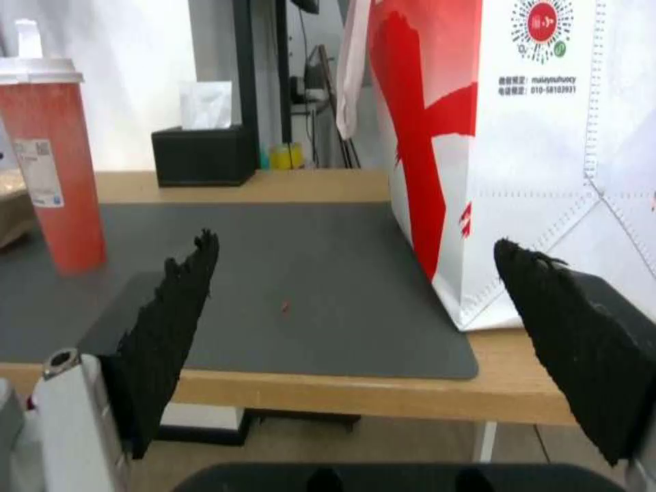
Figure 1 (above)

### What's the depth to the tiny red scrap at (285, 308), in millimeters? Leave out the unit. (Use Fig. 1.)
349

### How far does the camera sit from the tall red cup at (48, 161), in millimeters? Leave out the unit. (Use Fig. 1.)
371

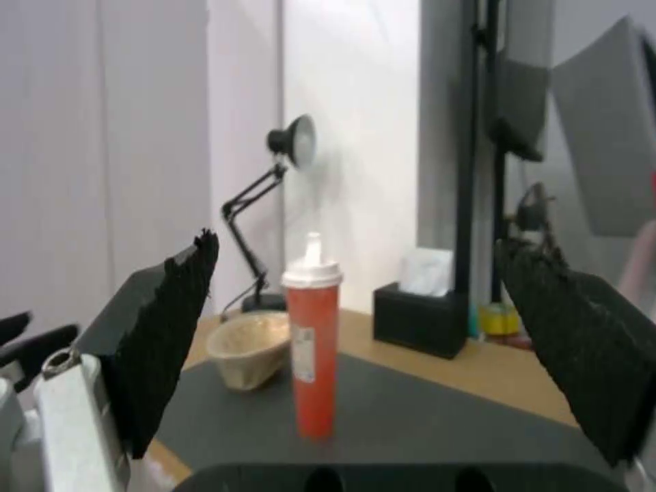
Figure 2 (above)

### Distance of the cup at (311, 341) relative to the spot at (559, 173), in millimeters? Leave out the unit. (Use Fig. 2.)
2722

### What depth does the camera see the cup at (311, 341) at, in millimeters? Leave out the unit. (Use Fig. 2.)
456

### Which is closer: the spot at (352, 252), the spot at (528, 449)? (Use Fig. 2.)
spot at (528, 449)

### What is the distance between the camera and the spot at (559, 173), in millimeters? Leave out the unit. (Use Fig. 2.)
2469

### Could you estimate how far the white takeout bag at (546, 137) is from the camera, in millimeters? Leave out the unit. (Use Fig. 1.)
246

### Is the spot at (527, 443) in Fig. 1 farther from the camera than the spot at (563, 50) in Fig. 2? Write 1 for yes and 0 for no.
0

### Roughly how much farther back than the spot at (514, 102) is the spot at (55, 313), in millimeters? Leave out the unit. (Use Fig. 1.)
114

